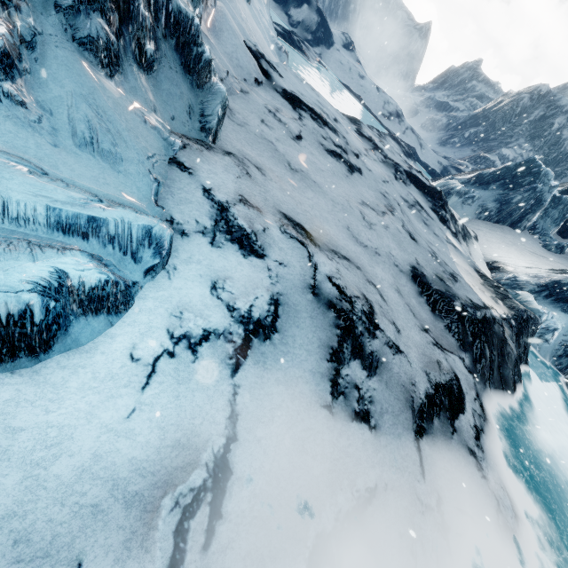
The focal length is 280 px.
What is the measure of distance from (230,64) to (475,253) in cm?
1965

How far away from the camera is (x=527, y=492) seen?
656cm

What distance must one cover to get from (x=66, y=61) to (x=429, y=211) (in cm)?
1763

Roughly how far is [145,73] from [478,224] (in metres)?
27.9

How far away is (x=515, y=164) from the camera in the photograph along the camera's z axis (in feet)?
88.2

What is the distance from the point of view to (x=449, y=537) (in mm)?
4258

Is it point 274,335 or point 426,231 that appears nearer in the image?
point 274,335

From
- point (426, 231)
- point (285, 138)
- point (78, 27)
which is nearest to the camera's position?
point (78, 27)

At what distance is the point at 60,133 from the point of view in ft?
10.5

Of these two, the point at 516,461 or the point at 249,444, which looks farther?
the point at 516,461

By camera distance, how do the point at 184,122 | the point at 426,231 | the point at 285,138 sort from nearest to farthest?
the point at 184,122 < the point at 285,138 < the point at 426,231

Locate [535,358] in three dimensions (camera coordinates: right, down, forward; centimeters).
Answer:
(1326, 391, 1497)

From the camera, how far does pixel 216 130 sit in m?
5.94

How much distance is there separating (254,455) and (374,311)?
3.72 metres

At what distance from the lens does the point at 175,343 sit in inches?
124

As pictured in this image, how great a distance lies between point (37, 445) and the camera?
208 cm

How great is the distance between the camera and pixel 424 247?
448 inches

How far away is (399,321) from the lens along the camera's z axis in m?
6.59

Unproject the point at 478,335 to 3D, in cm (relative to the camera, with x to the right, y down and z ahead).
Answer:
(584, 153, 851)

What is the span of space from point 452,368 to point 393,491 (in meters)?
3.85

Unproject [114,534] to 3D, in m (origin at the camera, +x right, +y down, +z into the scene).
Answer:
(-1.25, 1.85, 2.09)

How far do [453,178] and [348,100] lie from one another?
1434cm

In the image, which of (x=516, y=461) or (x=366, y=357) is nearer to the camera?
(x=366, y=357)
